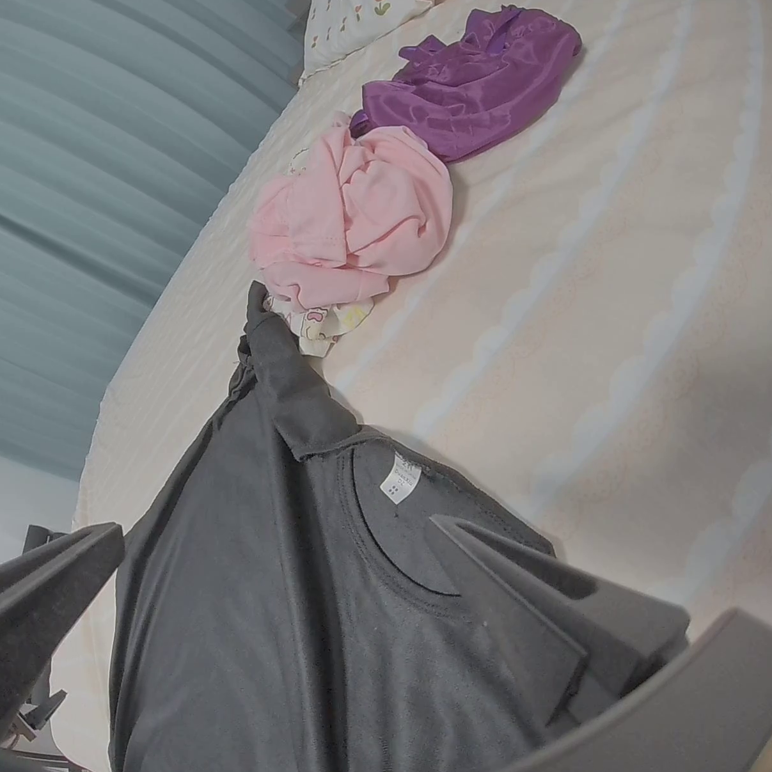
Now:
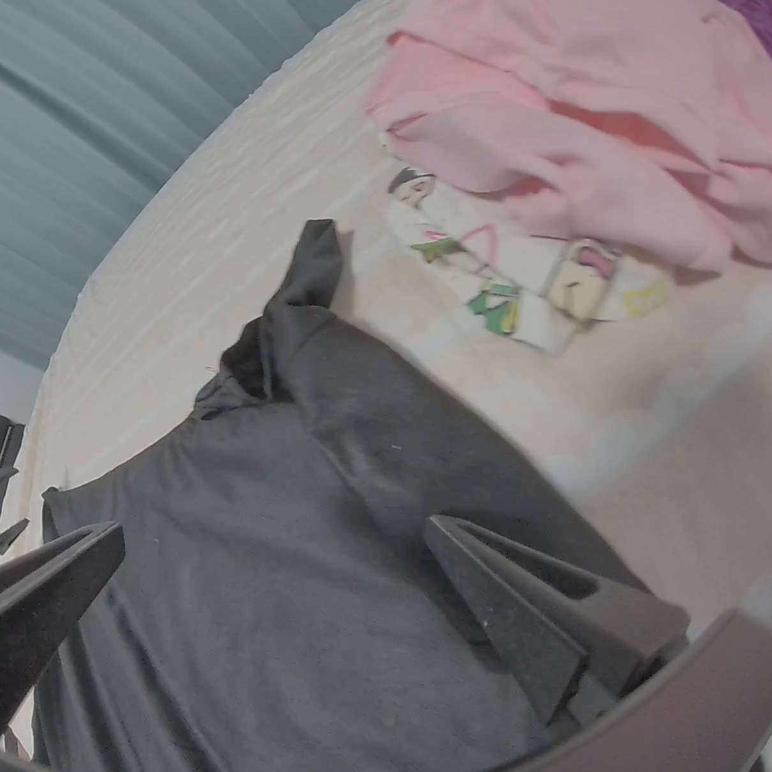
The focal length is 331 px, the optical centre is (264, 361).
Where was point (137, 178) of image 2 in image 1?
[134, 298]
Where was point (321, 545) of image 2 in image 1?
[255, 467]
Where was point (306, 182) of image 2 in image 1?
[243, 296]
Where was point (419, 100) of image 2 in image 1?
[262, 261]
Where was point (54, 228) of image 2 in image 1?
[69, 349]
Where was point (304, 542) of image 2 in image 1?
[249, 470]
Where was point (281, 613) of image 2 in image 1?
[244, 507]
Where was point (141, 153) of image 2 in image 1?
[133, 276]
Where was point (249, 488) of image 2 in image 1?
[226, 460]
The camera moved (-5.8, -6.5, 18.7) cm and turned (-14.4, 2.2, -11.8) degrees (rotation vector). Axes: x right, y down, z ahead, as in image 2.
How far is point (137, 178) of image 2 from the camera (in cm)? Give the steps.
Match in image 1: (134, 298)
Lens distortion: too large to triangulate
Estimated depth ≈ 127.2 cm
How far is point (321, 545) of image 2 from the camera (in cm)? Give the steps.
Match in image 1: (255, 467)
Lens distortion: too large to triangulate
Estimated depth ≈ 13.5 cm
